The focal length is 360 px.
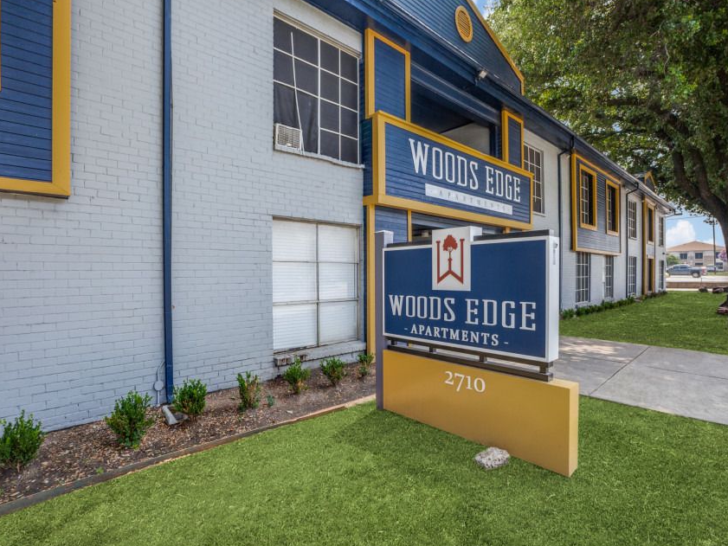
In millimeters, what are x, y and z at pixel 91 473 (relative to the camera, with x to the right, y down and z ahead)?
(-2278, 1679, 2941)

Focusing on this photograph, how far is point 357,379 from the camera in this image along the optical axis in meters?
5.55

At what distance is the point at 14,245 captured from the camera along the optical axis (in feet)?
11.2

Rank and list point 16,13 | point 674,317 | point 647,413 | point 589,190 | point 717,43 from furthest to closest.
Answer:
point 589,190 → point 674,317 → point 717,43 → point 647,413 → point 16,13

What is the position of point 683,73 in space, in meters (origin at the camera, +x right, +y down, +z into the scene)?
(7.27, -4.54, 8.52)

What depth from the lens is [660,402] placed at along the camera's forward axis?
4413mm

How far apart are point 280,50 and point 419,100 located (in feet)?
14.9

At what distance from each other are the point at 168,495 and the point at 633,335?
33.7ft

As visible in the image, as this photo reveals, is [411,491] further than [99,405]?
No

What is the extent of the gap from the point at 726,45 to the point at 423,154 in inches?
276

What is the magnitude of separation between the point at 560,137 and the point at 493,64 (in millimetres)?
4328

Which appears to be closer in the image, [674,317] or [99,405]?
[99,405]

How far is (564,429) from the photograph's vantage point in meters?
2.89

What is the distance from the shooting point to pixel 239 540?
7.16ft

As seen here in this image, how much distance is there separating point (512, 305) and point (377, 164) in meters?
3.91

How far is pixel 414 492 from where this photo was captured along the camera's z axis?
266cm

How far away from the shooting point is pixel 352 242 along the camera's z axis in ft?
21.1

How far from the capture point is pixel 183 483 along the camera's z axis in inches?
110

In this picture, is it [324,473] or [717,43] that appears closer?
[324,473]

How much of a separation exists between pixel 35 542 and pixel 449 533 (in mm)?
2555

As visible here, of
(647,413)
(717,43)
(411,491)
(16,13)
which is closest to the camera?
(411,491)

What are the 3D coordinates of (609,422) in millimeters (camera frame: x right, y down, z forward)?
(2584, 1584, 3858)

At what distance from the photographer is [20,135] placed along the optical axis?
11.2 ft
